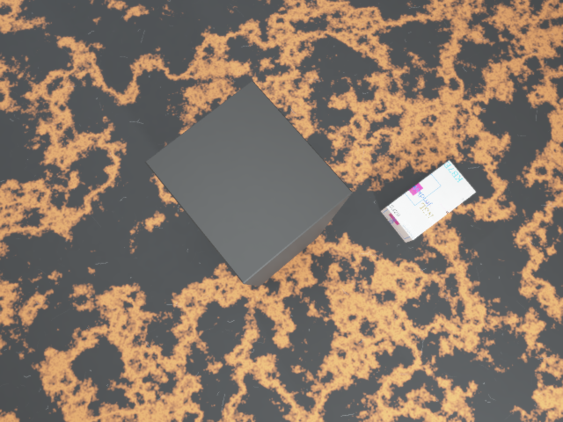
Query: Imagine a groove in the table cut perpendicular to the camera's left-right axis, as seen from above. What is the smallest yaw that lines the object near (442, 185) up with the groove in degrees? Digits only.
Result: 51
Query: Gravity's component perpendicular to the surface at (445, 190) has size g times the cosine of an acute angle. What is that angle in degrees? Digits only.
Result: 0
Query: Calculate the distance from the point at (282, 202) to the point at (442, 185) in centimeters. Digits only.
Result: 28.2
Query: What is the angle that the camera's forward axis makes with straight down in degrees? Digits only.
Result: 11
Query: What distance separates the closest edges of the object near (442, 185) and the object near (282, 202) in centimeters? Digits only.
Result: 8.3
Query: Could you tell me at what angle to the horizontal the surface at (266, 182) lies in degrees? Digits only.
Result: 0
